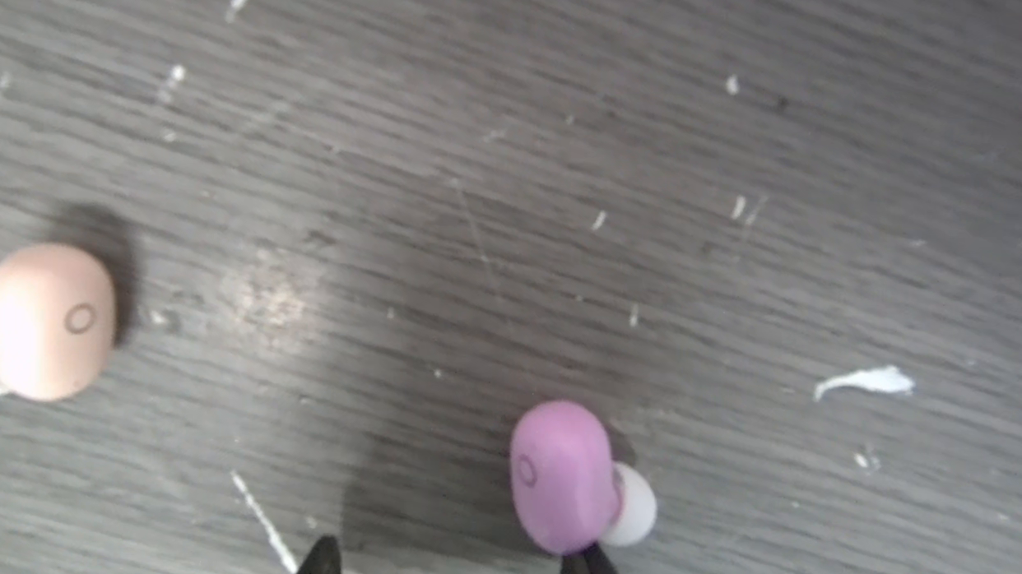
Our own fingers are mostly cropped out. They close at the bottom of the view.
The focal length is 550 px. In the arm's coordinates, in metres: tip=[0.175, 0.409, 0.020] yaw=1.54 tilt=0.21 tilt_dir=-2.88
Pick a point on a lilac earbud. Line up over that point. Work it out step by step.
Lilac earbud: at (560, 476)
Where the gripper would land: (453, 534)
Gap right in the image ≈ 0.017 m
Gap up in the image ≈ 0.018 m
Image right, in the arm's axes = (cos(yaw), sin(yaw)) = (cos(1.54), sin(1.54)) = (0.031, 1.000)
Image up, in the arm's axes = (-sin(yaw), cos(yaw)) = (-1.000, 0.031)
Move = gap right × image right + gap up × image up = 0.017 × (0.031, 1.000) + 0.018 × (-1.000, 0.031) = (-0.017, 0.018) m
Goal = tip + move = (0.175, 0.409) + (-0.017, 0.018) = (0.158, 0.427) m
Length of the move = √((-0.017)² + 0.018²) = 0.025 m
Lined up already (within 0.02 m)? 0.025 ≥ 0.02, so no
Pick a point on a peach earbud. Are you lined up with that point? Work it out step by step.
Peach earbud: at (48, 320)
Where the gripper would land: (453, 534)
Gap right in the image ≈ -0.054 m
Gap up in the image ≈ 0.044 m
Image right, in the arm's axes = (cos(yaw), sin(yaw)) = (cos(1.54), sin(1.54)) = (0.031, 1.000)
Image up, in the arm's axes = (-sin(yaw), cos(yaw)) = (-1.000, 0.031)
Move = gap right × image right + gap up × image up = -0.054 × (0.031, 1.000) + 0.044 × (-1.000, 0.031) = (-0.046, -0.053) m
Goal = tip + move = (0.175, 0.409) + (-0.046, -0.053) = (0.129, 0.356) m
Length of the move = √((-0.046)² + (-0.053)²) = 0.070 m
Lined up (within 0.02 m)? 0.070 ≥ 0.02, so no
